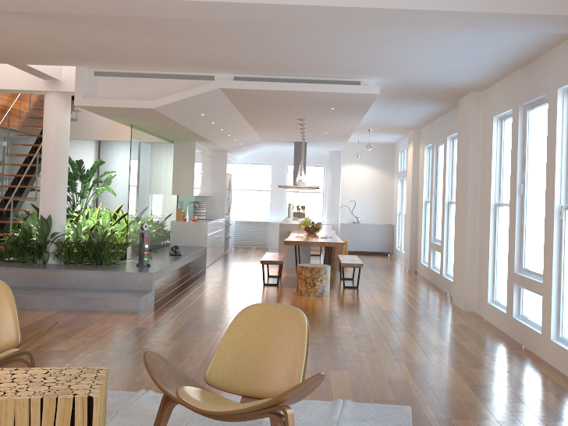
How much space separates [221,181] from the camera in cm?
1514

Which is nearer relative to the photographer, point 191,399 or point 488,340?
point 191,399

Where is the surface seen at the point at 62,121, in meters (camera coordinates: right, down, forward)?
(-2.85, -1.19, 9.04)

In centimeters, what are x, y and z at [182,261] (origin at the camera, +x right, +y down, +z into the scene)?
(-148, 71, 1023)

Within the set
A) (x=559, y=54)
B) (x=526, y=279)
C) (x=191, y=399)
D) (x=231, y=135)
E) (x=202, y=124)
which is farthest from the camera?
(x=231, y=135)

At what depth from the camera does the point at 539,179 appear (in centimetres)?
638

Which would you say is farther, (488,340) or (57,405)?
(488,340)

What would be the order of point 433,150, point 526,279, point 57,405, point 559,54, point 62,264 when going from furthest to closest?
point 433,150
point 62,264
point 526,279
point 559,54
point 57,405

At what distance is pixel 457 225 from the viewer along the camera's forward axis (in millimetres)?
8973

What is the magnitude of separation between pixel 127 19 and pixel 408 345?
3.77 meters

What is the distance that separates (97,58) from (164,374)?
4722 millimetres

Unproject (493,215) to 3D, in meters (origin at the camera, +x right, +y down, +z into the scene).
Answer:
(2.40, 0.03, 7.81)

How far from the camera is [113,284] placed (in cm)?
837

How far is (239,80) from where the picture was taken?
7.93m

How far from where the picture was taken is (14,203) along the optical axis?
1027 centimetres

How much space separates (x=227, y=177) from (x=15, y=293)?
7.75 meters

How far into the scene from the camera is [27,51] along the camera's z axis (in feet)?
23.3

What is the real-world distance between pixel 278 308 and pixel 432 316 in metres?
4.57

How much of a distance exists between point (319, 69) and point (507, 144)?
2271mm

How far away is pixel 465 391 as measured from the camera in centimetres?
491

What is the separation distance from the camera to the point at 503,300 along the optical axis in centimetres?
748

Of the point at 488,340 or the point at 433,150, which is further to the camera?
the point at 433,150

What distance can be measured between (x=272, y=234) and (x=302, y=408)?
13.3m
